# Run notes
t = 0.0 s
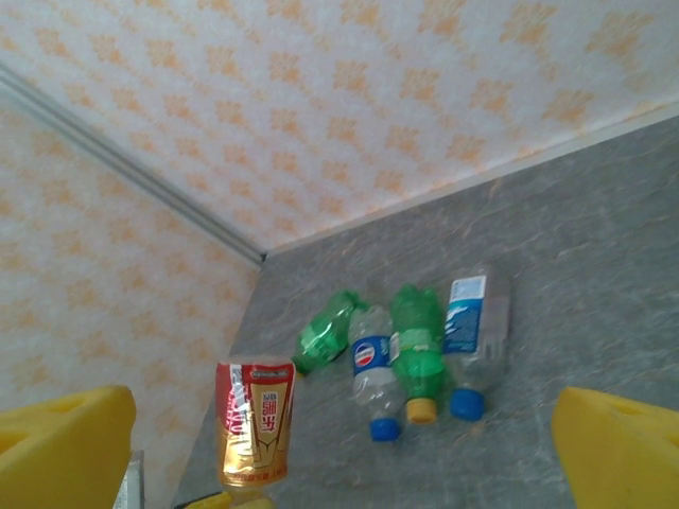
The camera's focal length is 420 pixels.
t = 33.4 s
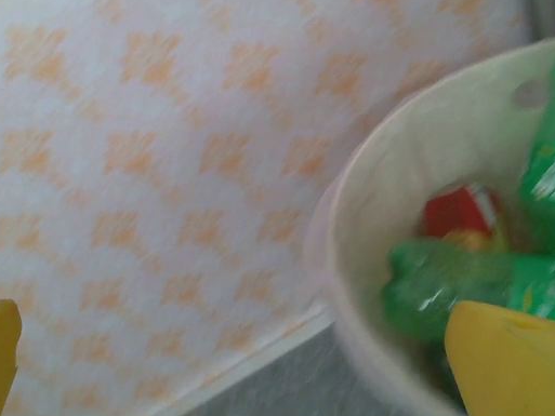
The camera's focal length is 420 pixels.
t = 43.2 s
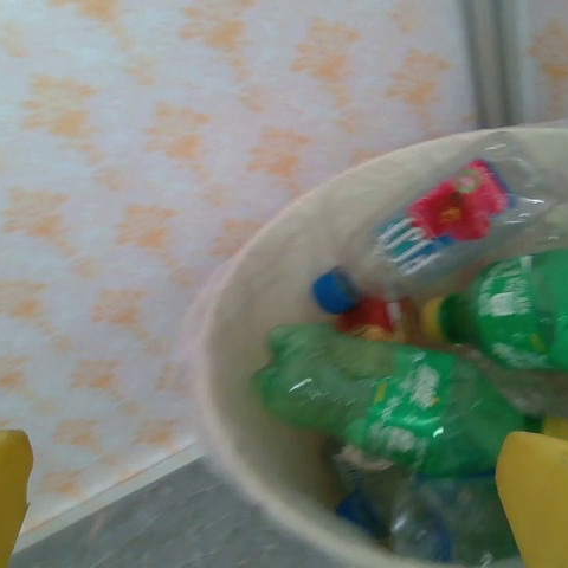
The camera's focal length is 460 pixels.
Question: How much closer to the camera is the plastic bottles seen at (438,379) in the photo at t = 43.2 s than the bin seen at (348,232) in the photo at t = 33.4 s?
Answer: 5.6 centimeters

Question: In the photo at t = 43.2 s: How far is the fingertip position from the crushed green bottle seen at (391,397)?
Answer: 15.1 centimeters

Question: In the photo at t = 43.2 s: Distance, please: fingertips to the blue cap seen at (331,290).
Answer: 25.2 centimeters

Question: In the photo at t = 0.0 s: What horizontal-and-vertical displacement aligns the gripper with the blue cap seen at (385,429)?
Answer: right 4.5 centimeters, then down 29.7 centimeters

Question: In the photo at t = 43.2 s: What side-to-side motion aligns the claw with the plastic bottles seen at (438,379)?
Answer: right 8.5 centimeters

